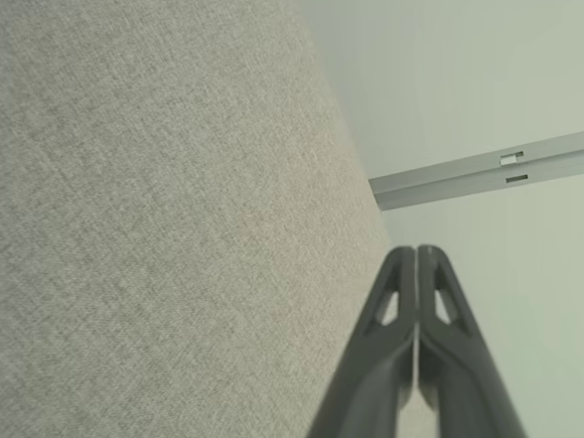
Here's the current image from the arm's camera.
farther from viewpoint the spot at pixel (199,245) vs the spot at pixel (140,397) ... the spot at pixel (199,245)
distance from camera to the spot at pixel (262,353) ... 24.4 centimetres
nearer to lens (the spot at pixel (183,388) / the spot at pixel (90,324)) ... the spot at pixel (90,324)
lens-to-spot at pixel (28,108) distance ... 17.0 centimetres
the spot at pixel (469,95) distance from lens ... 66.4 centimetres
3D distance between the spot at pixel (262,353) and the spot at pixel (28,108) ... 13.9 centimetres
